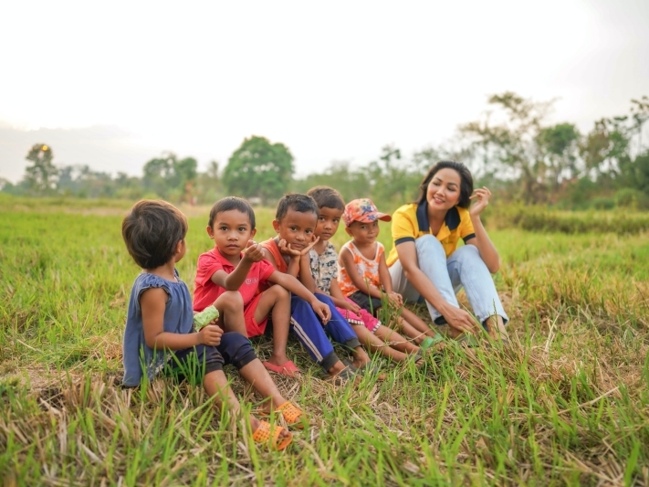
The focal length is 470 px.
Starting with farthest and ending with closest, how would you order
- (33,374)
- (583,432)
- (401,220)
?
(401,220) > (33,374) > (583,432)

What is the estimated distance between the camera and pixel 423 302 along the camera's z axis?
139 inches

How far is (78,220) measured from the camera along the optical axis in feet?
28.6

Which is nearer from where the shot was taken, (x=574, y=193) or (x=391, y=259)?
(x=391, y=259)

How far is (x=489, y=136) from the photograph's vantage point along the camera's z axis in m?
19.8

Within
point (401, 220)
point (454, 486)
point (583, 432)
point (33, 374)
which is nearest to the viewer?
point (454, 486)

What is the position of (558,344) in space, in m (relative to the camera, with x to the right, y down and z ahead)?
(1.23, 0.53, 2.43)

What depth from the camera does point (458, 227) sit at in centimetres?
334

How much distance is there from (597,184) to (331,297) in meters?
20.4

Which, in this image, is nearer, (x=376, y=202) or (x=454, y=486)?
(x=454, y=486)

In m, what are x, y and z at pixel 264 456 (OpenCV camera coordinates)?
(-0.21, 0.76, 1.66)

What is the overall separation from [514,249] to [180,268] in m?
4.07

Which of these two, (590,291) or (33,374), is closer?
(33,374)

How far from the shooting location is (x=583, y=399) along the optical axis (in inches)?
76.7

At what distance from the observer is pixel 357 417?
6.17ft

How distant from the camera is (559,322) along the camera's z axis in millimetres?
3097

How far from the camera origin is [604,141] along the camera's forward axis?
19.5 metres

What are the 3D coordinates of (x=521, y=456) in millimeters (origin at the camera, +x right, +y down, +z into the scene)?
(706, 762, 1651)

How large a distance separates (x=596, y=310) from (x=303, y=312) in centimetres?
209

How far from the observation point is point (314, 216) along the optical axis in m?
2.60

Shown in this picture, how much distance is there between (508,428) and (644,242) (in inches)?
236

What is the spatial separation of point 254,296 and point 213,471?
42.5 inches

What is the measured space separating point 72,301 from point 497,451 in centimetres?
270
